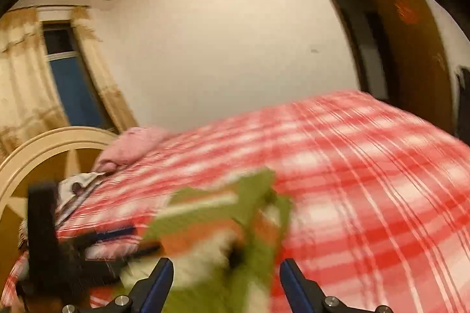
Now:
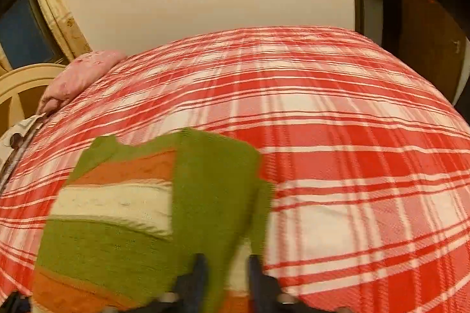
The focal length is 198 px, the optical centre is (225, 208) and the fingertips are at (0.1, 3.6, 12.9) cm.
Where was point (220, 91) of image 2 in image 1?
[256, 159]
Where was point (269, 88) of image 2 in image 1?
[287, 155]
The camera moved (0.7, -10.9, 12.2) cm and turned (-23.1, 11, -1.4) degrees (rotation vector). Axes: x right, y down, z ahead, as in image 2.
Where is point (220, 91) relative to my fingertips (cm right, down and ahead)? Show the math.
Same point in image 1: (256, 159)
Lens distortion: too large to triangulate
Depth by eye ≈ 25.5 cm
Right of the camera ≈ -0.8 cm
Down from the camera ≈ -17.3 cm
Offset = (right, down, depth) - fingertips = (-0.8, -17.3, 25.5) - (0.1, 3.6, 12.9) = (-0.9, -20.9, 12.6) cm
Between the fingers? no
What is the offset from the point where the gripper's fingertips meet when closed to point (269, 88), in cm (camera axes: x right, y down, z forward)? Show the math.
Same point in image 1: (287, 155)
Lens distortion: too large to triangulate
Depth by eye ≈ 23.4 cm
Right of the camera ≈ 6.1 cm
Down from the camera ≈ -16.7 cm
Offset = (right, down, depth) - fingertips = (6.1, -16.7, 23.4) - (0.1, 3.6, 12.9) = (6.0, -20.3, 10.5) cm
Between the fingers? no
